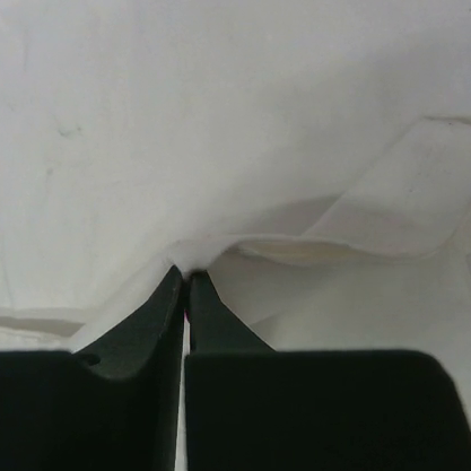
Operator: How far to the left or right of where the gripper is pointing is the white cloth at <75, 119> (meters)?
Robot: 0.059m to the left
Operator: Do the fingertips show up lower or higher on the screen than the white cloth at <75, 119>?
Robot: lower
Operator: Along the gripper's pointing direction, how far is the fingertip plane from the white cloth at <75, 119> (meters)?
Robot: 0.100m
